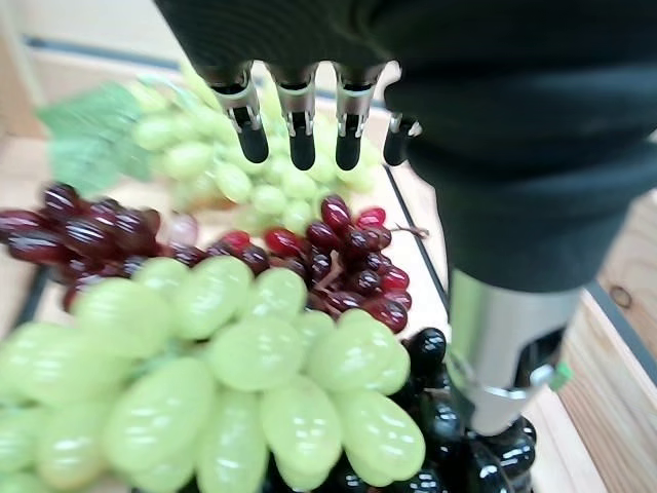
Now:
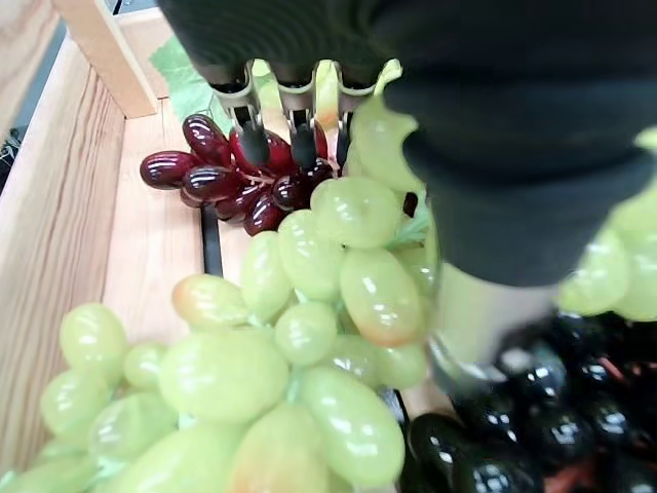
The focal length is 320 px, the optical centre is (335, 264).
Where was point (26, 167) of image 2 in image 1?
out of view
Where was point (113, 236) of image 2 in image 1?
out of view
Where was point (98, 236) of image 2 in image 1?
out of view
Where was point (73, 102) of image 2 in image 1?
out of view
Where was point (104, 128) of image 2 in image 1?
out of view
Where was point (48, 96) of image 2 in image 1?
out of view
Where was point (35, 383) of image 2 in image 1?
out of view
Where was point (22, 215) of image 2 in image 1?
out of view
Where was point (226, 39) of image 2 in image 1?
on the gripper
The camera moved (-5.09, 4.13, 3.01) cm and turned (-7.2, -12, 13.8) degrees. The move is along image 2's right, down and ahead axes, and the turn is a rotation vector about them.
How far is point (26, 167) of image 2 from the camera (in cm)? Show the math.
Same point in image 1: out of view, so can't triangulate
Depth ≈ 14.9 cm
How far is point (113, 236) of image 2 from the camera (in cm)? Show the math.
Same point in image 1: out of view, so can't triangulate
Depth ≈ 20.2 cm
